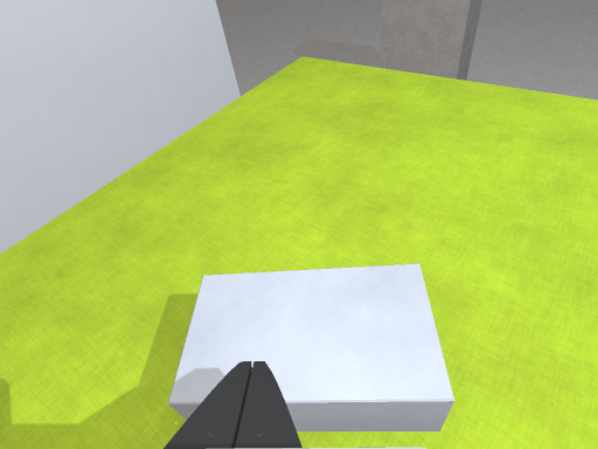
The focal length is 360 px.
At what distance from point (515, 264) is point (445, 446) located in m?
0.139

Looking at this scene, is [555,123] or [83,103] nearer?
[555,123]

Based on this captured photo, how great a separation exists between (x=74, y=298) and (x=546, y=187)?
1.345 feet

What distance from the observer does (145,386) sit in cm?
23.4

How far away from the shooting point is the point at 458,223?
0.968 feet

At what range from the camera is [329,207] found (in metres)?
0.329

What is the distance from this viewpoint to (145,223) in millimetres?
348

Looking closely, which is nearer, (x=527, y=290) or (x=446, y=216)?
(x=527, y=290)

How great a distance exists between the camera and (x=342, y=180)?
354 mm

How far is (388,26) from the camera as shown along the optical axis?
1.693 m

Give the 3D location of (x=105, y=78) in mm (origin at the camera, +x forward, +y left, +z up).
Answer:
(547, 295, 222)

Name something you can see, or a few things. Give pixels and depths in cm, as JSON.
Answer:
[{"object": "box", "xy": [324, 346], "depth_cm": 18.6}]

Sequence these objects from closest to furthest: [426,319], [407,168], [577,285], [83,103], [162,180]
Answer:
1. [426,319]
2. [577,285]
3. [407,168]
4. [162,180]
5. [83,103]

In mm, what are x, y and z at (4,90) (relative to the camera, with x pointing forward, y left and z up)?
(456, 376, 170)

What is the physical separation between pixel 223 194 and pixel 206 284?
0.511 ft

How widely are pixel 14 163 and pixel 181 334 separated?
42.0 cm

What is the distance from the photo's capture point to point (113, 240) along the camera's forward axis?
338mm

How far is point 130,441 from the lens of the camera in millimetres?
212
